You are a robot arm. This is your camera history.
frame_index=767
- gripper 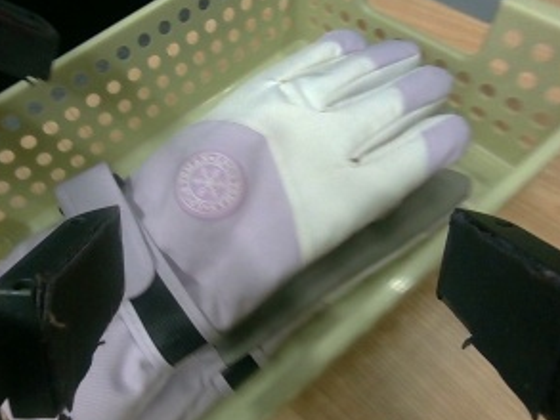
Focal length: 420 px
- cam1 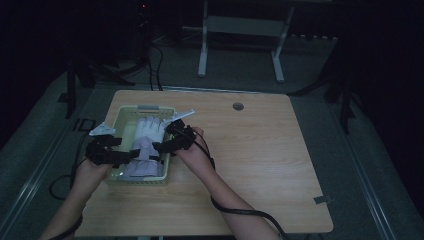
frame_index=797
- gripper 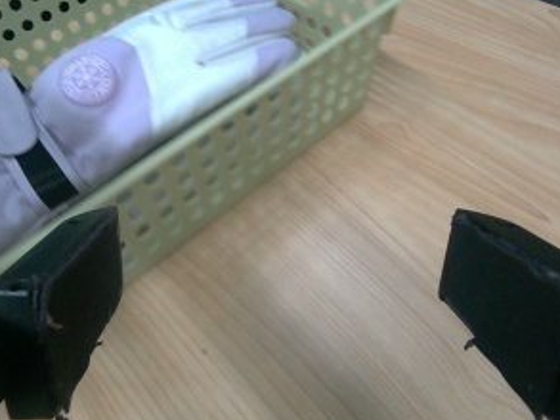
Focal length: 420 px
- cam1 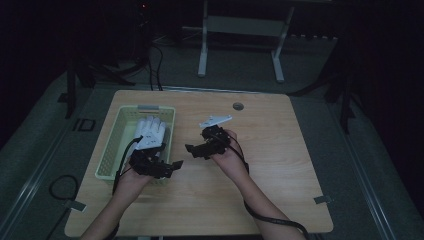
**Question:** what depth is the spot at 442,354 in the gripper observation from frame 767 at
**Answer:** 20.3 cm

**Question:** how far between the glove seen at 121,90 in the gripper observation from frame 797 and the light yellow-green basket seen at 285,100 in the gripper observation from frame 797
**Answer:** 8.8 cm

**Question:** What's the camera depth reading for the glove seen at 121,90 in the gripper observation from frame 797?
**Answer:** 21.5 cm

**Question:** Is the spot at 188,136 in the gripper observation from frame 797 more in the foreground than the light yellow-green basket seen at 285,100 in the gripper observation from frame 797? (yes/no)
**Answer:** Yes

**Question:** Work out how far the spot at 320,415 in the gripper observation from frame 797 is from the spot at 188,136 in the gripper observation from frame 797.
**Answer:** 14.1 cm

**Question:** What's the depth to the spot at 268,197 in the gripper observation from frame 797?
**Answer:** 25.9 cm

